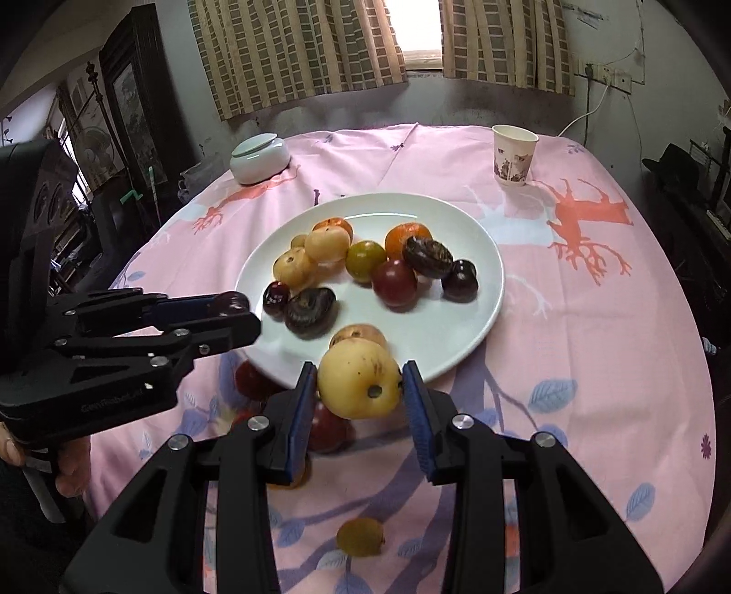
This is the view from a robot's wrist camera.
quick check: the white plate at <457, 328> or the yellow apple at <358, 381> closer to cam? Reply in plain English. The white plate at <457, 328> and the yellow apple at <358, 381> differ in depth, and the closer of them is the yellow apple.
From the camera's point of view, which is nearer: point <199, 116> or the desk at <593, 365>? Reply in plain English. For point <199, 116> versus the desk at <593, 365>, closer to the camera is the desk at <593, 365>.
Okay, how far behind point <329, 445> does point <398, 333> sit? Reply in plain English. The range offset of point <398, 333> beyond point <329, 445> is 6.5 centimetres.
Give the depth of point <149, 320> relative to the camera. Reply in plain English. The z-distance from the camera to point <149, 320> is 13.1 centimetres.
Point <357, 278> and point <498, 161>: which one is nearer to the camera? Reply in plain English. Looking at point <357, 278> and point <498, 161>, the camera sits closer to point <357, 278>.
